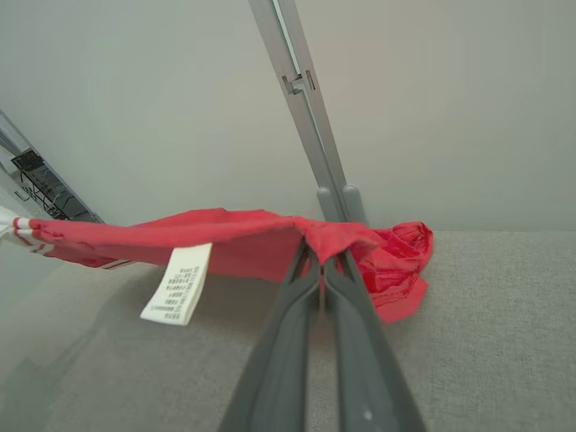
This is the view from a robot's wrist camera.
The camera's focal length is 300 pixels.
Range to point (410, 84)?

Approximately 0.491 meters.

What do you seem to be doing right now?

Handling a piece of clothing

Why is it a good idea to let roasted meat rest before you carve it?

Resting helps the meat hold on to its juices when it is cut.

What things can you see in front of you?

I can see a red piece of fabric with a white tag, my grey gripper fingers, a pale wall with metal strips, and a grey surface.

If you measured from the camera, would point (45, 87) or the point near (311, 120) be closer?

Should be the point near (311, 120).

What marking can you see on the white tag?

It has several lines of small dark printed text.

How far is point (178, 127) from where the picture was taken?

About 0.767 meters from the camera.

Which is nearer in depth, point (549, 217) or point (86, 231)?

point (86, 231)

